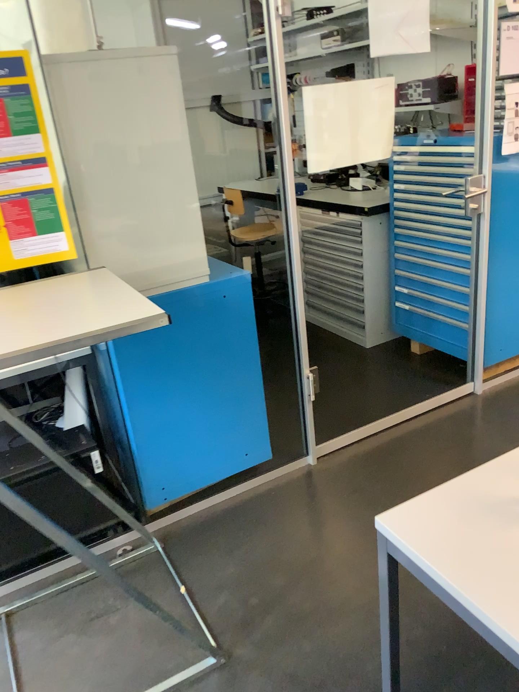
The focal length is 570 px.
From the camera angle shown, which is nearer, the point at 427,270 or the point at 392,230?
the point at 427,270

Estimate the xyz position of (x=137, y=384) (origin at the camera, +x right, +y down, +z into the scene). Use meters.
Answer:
(-0.45, 0.17, 2.13)

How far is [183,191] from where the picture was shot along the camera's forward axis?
1.99m

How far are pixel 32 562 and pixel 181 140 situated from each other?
5.24 ft

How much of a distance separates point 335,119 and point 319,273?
1746mm

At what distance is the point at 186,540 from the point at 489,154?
2.11m

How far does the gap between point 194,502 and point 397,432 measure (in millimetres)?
1023

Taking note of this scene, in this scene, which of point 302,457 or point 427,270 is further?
point 427,270

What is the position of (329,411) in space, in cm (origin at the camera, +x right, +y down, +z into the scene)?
(37, 37, 296)

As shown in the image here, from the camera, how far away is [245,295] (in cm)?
227

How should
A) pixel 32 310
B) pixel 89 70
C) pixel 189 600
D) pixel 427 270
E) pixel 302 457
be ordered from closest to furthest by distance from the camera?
pixel 32 310 → pixel 89 70 → pixel 189 600 → pixel 302 457 → pixel 427 270

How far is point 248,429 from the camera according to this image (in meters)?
2.44

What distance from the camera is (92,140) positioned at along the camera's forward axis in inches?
71.3

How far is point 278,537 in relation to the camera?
7.05 feet

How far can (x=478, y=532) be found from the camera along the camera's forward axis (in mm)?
1054

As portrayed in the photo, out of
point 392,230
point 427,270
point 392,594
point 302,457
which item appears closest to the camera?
point 392,594

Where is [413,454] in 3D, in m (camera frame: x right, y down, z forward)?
(0.69, 0.51, 2.56)

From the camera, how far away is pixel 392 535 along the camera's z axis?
3.61 feet

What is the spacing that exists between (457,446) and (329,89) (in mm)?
1594

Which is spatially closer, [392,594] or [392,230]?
[392,594]

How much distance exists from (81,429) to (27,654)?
95 cm

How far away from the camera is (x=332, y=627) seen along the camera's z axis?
5.77ft

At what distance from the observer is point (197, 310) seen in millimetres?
2162
